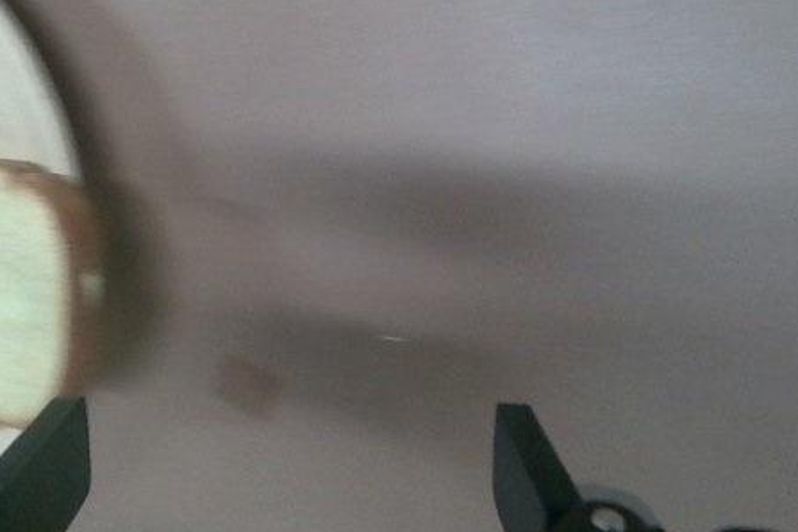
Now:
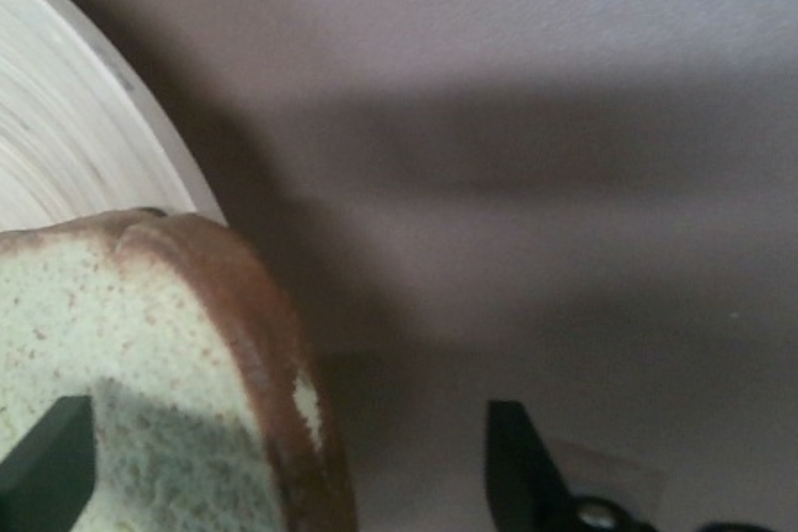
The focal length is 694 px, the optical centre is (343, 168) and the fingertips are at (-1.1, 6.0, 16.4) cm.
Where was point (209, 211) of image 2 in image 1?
[76, 176]
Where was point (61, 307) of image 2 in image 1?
out of view
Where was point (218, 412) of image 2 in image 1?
[42, 279]
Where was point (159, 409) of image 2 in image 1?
[10, 273]
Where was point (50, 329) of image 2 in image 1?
out of view
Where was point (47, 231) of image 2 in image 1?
out of view
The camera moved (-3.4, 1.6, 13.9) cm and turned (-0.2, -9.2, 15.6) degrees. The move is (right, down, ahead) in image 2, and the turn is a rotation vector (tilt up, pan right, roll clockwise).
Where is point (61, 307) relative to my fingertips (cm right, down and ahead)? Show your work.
Same point in image 1: out of view, so can't triangulate
Estimated depth ≈ 16.1 cm
Right of the camera = (x − centre x) × depth / focal length = (61 − 343) × 16.1 / 694 = -6.5 cm
Down from the camera = (y − centre y) × depth / focal length = (307 − 168) × 16.1 / 694 = 3.2 cm
From the fingertips = (right, down, depth) − fingertips = (-6.5, 3.2, 16.1) − (-1.1, 6.0, 16.4) = (-5.4, -2.8, -0.3) cm
Between the fingers? no
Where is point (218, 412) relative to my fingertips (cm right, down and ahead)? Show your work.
Same point in image 1: (42, 279)
Lens distortion: small
With the camera's turn undone = (42, 279) rotated by (0.2, 9.2, -15.6) degrees = (203, 329)
Shift in y = 329 − 412 = -83 px
Pixels from centre = 329 − 168 = 161 px
Depth = (focal length × move down − pixels from centre × move ahead) / shift = (694 × 1.6 − 161 × 13.9) / (-83) = (1110.4 − 2237.9) / (-83) = -1127.5 / (-83) = 13.6 cm
Right of the camera = (x − centre x) × depth / focal length = (218 − 343) × 13.6 / 694 = -2.4 cm
Down from the camera = (y − centre y) × depth / focal length = (412 − 168) × 13.6 / 694 = 4.8 cm
From the fingertips = (right, down, depth) − fingertips = (-2.4, 4.8, 13.6) − (-1.1, 6.0, 16.4) = (-1.3, -1.2, -2.8) cm
Between the fingers? maybe
